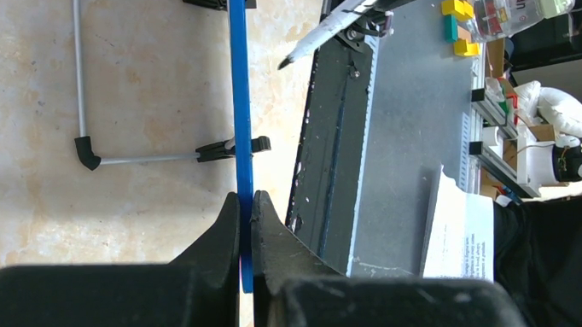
Is the marker at (359,2) positioned less than 20 cm from the arm's fingertips? Yes or no?
Yes.
